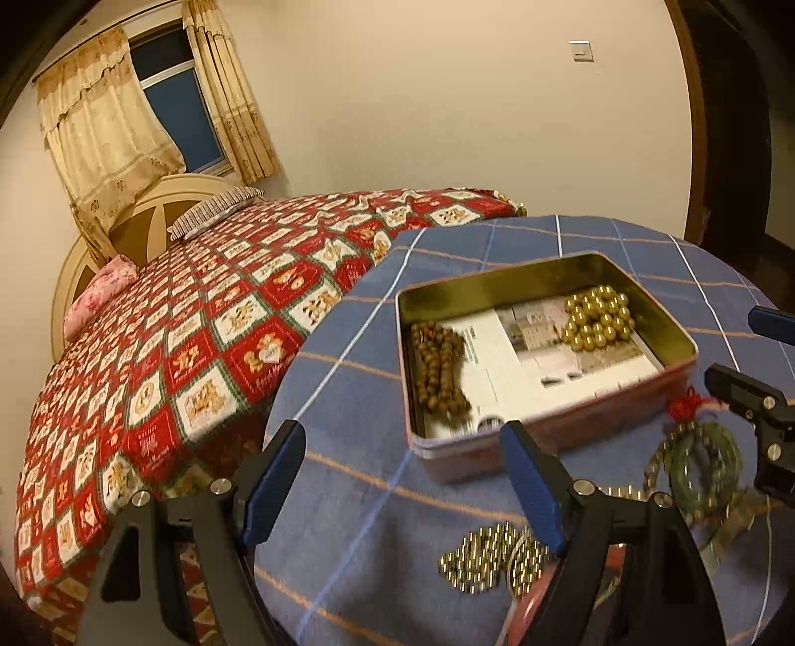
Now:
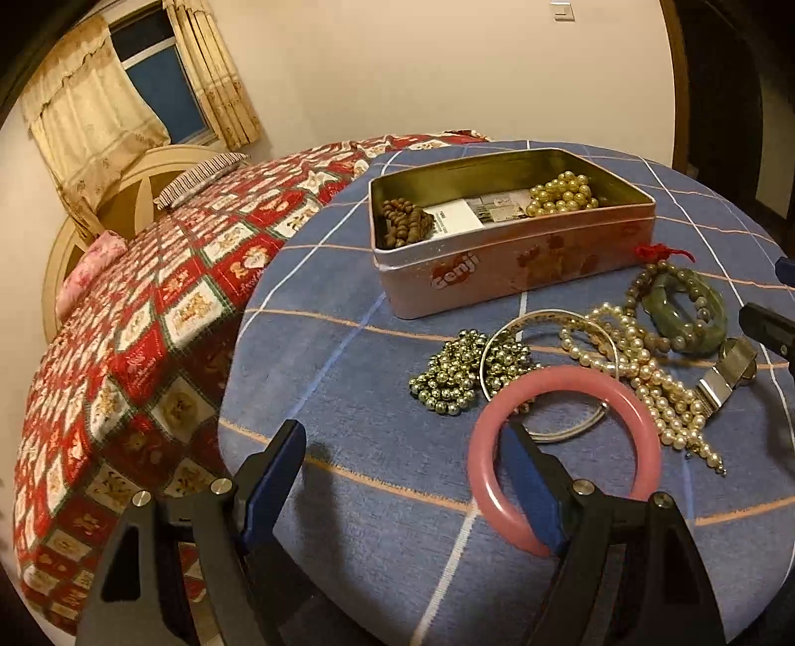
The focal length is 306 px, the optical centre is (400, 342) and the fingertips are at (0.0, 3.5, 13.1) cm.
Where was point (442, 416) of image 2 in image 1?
[464, 594]
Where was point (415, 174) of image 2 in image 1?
[445, 283]
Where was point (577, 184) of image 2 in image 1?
[616, 305]
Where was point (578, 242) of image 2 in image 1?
[614, 407]
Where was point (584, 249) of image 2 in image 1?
[618, 411]
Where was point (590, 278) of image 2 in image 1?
[620, 435]
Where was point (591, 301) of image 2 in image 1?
[617, 470]
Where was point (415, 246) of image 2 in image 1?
[452, 439]
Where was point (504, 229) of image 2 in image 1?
[548, 418]
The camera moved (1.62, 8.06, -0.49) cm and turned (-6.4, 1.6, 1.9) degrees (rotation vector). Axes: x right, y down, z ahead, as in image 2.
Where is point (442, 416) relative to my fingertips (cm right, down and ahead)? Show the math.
Match in image 1: (464, 594)
Lens distortion: too large to triangulate
Depth by eye ~ 13.2 cm
Right of the camera = (x - centre x) * depth / focal length = (442 - 400) * 13.2 / 306 = 1.8 cm
Down from the camera = (y - centre y) * depth / focal length = (416 - 342) * 13.2 / 306 = 3.2 cm
Offset = (right, down, depth) - fingertips = (1.8, 3.2, 13.2) - (0.0, 3.5, 13.1) = (1.8, -0.3, 0.1) cm
Between the fingers? yes
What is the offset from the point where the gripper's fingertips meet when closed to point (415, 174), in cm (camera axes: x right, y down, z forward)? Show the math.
Match in image 1: (445, 283)
Lens distortion: too large to triangulate
Depth by eye ~ 25.8 cm
Right of the camera ~ 1.4 cm
Down from the camera ~ -15.9 cm
Offset = (right, down, depth) - fingertips = (1.4, -15.9, 25.8) - (0.0, 3.5, 13.1) = (1.4, -19.4, 12.7) cm
Between the fingers? no
